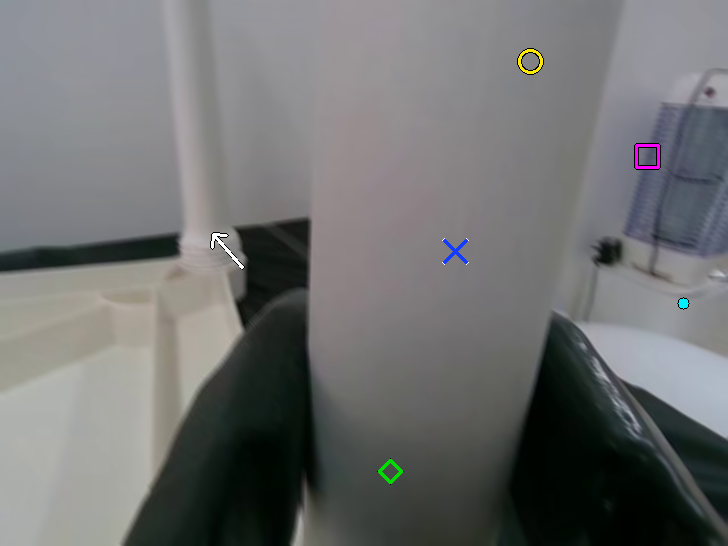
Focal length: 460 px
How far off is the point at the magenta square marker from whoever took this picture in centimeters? ~93.7 cm
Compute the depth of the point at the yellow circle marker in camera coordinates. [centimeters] ~5.2 cm
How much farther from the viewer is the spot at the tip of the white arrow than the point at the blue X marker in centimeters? ~35.2 cm
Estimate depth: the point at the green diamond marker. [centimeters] ~6.2 cm
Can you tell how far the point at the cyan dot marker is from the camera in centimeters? ~88.1 cm
